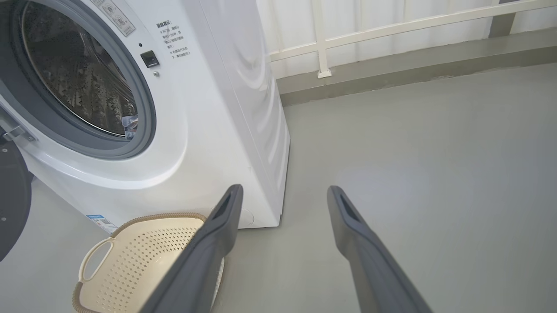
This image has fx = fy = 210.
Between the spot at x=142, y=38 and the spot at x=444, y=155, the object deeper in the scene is the spot at x=444, y=155.
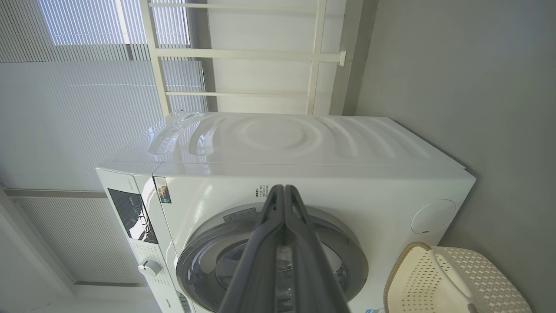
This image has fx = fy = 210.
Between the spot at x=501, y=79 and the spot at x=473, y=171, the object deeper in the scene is the spot at x=473, y=171.
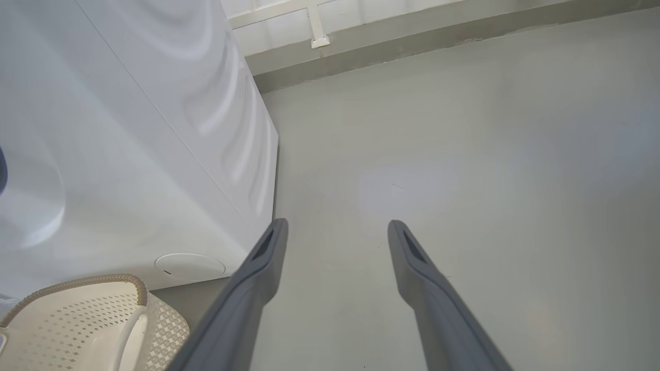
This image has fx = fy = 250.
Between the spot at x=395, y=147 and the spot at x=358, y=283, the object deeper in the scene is the spot at x=395, y=147.
